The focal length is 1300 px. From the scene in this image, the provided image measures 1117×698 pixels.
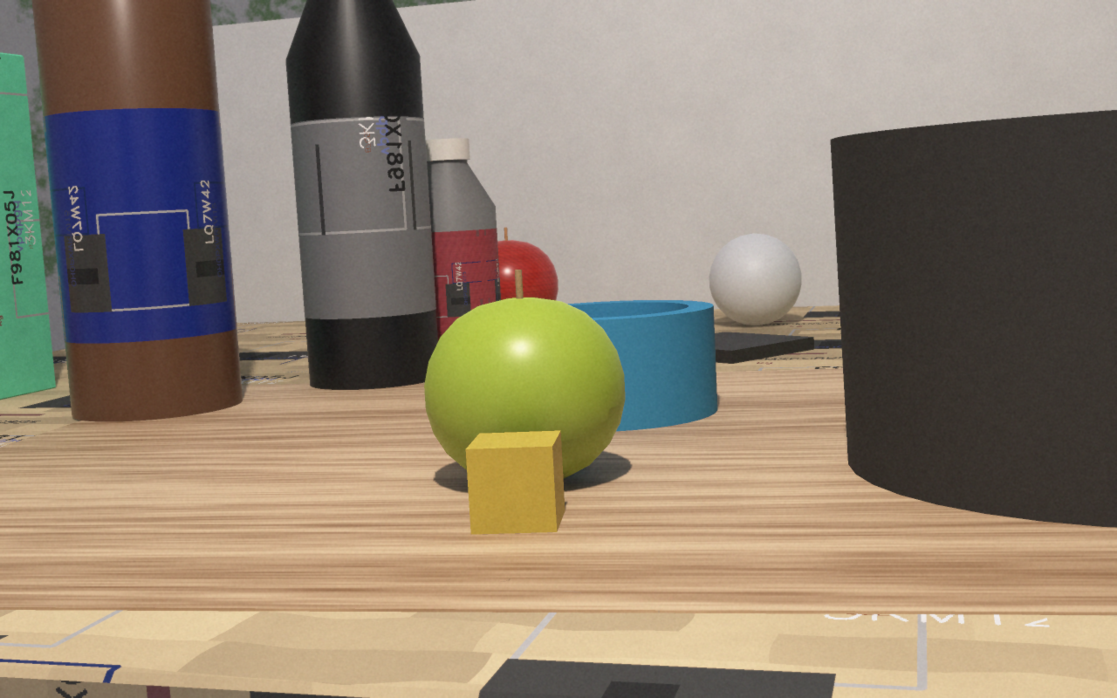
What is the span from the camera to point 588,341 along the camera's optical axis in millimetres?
440

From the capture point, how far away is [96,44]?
634 millimetres

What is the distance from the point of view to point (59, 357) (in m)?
1.006

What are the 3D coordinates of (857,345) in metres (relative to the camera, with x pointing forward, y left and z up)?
(0.433, -0.100, 0.001)

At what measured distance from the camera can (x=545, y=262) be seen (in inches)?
39.42

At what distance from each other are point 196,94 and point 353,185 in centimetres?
9.7

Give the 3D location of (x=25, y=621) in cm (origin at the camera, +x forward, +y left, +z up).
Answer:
(33.2, 13.6, -7.0)

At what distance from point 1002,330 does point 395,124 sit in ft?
1.396

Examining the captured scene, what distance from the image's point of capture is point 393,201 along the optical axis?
0.721 metres

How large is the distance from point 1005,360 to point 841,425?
6.67 inches

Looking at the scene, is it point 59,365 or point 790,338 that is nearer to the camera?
point 790,338

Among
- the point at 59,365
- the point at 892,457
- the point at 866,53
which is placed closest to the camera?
the point at 892,457

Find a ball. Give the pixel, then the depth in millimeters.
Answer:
[755,279], 930 millimeters

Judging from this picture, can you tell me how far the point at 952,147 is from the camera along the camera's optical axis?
0.377 metres

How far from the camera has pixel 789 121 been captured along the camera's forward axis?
108.6cm

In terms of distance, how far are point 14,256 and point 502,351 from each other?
47.1cm

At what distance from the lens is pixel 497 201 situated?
1.162m

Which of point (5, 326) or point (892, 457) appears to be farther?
point (5, 326)
